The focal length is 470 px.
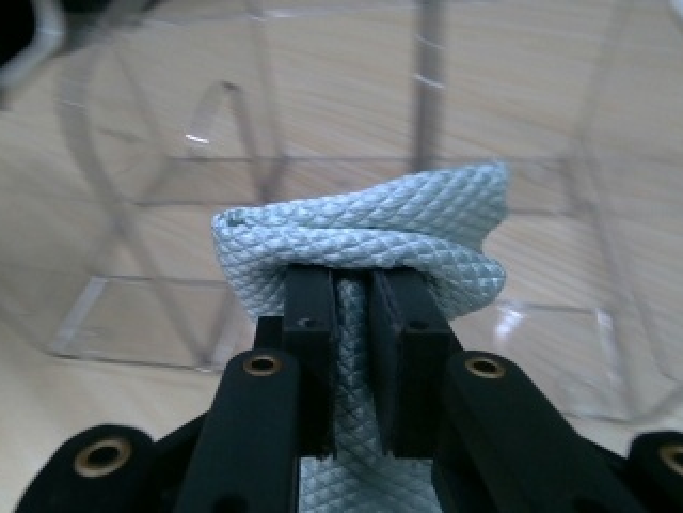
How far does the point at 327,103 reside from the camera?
12.57 inches

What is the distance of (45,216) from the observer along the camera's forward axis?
0.875 ft

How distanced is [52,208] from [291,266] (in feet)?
0.846

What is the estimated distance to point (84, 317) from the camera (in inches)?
8.42

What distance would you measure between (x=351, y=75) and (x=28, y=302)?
258 mm

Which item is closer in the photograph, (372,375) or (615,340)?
(372,375)

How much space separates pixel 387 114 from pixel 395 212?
0.239 meters

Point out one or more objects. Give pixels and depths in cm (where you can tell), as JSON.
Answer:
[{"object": "clear wall", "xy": [276, 161]}, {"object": "cloth", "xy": [370, 229], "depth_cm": 8.0}]

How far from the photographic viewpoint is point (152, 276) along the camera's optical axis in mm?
227

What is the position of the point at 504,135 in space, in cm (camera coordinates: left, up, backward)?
(-9.4, 7.0, -27.8)

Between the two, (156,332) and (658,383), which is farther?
(156,332)

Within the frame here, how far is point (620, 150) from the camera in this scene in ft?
0.854

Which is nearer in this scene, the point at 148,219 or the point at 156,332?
the point at 156,332

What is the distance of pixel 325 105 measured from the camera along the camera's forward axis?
12.52 inches

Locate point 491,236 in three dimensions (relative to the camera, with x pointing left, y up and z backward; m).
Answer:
(-0.071, 0.010, -0.227)

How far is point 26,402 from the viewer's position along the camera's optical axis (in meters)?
0.186

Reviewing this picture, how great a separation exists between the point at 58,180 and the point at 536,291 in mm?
290

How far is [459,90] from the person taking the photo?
0.315m
